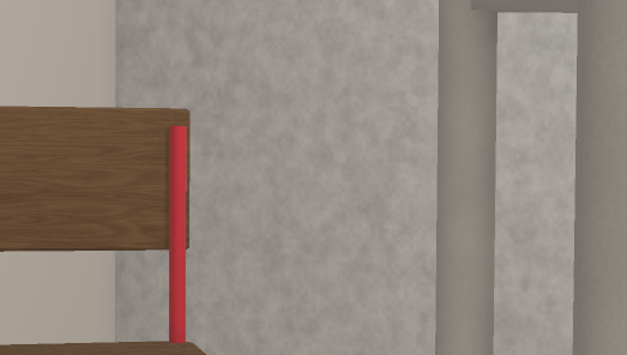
1. Please estimate how far the surface at (68, 112) lies from the surface at (622, 282). Roughly is fine.
2160 mm
2. Estimate how far the surface at (625, 74) lies from the surface at (466, 4) in the physical scene. Roughly is fine.
294 mm
3. In terms of distance to the camera, which is greater: the surface at (622, 282) or the surface at (26, 190)?
the surface at (26, 190)
4. Say the depth of the surface at (625, 74). Roughly is fine.
222 mm
5. What's the camera's distance to the surface at (157, 156)? Roughly is fine.
2367 mm
6. Next: the surface at (68, 112) or the surface at (466, 4), which is closer to the camera?
the surface at (466, 4)
7. How far off is the surface at (556, 5) from the surface at (26, 190)? Roughly is fine.
1905 mm
8. Depth to the surface at (556, 5), please. Roughly is fine.
496 mm
